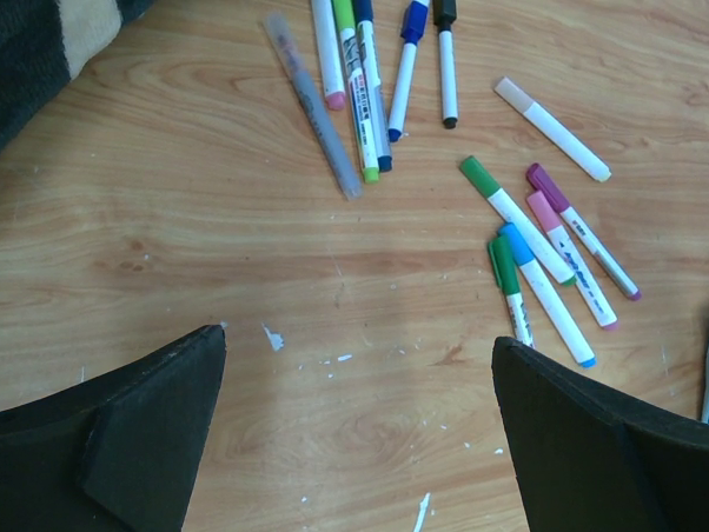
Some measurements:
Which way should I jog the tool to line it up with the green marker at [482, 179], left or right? Right for the green marker at [482, 179].
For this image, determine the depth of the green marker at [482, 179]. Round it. The camera is 32 cm from the green marker at [482, 179].
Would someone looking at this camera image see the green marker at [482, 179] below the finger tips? No.
